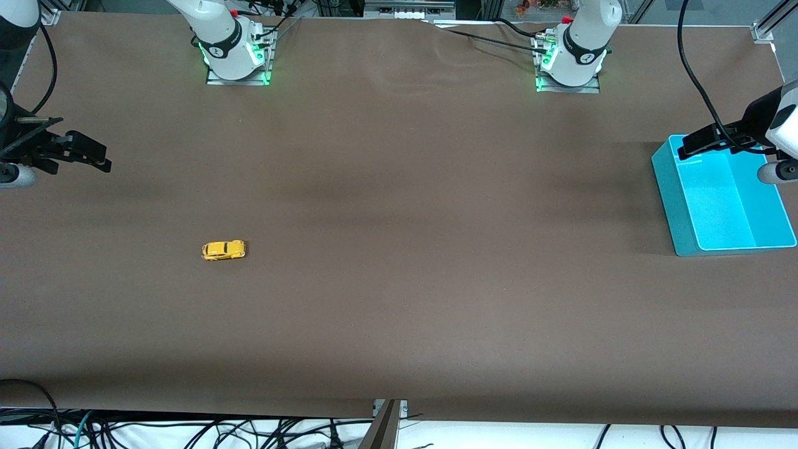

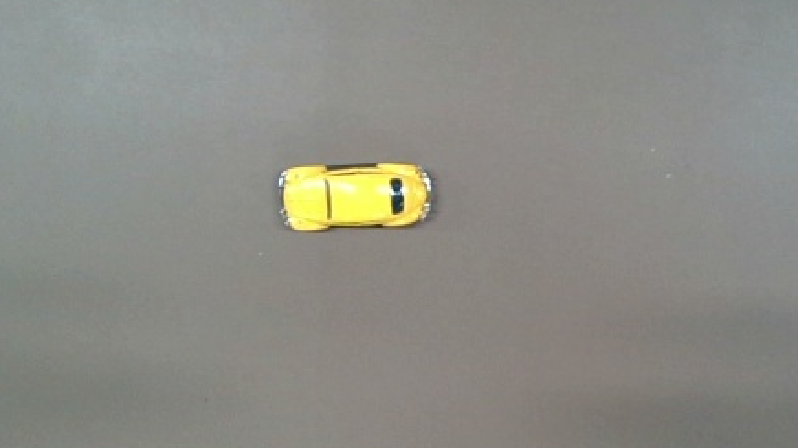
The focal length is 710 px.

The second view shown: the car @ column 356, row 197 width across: 4.2 cm
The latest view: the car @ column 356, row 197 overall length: 10.9 cm
